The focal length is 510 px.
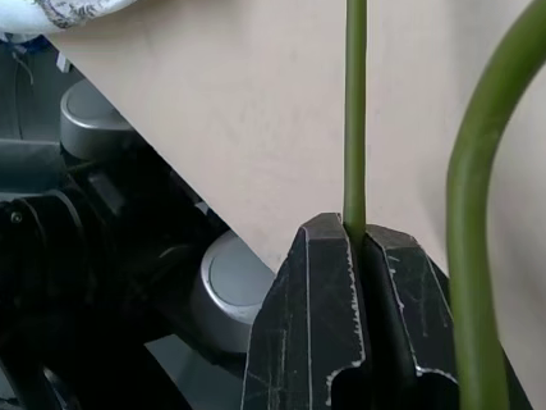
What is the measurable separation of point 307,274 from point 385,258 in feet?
0.039

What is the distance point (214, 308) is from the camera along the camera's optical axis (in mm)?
352

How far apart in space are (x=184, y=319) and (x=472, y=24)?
0.978 feet

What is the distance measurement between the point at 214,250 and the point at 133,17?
7.00 inches

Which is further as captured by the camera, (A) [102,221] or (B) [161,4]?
(A) [102,221]

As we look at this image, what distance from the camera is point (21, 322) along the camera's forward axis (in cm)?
34.0

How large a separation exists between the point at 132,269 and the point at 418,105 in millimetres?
280

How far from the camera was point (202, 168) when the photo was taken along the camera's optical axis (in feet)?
0.690

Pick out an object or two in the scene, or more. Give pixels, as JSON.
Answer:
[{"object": "wire hanger", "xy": [357, 51]}]

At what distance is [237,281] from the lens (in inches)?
13.72

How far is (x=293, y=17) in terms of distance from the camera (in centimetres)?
17.2

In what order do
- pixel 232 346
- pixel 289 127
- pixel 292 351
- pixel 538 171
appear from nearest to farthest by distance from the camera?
pixel 292 351 < pixel 538 171 < pixel 289 127 < pixel 232 346

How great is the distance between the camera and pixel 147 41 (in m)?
0.225

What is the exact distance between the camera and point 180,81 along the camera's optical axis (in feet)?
0.699

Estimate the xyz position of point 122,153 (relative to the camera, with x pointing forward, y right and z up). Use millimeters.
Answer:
(422, -122, 42)

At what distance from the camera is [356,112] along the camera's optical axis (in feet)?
0.300

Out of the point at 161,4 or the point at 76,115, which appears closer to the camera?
the point at 161,4

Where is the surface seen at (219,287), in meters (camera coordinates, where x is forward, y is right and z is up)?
(0.352, -0.036, -0.057)
